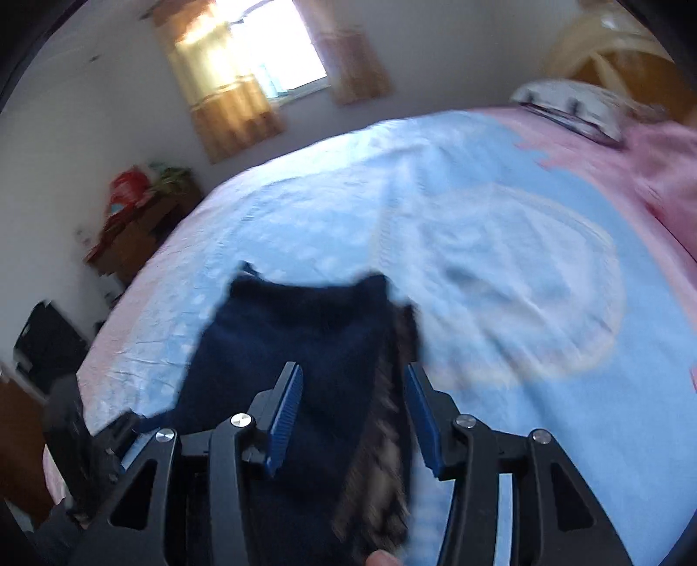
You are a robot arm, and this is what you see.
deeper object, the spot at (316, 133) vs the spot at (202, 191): the spot at (202, 191)
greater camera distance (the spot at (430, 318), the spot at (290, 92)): the spot at (290, 92)
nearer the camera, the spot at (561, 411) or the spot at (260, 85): the spot at (561, 411)
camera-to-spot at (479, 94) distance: 1.3 meters
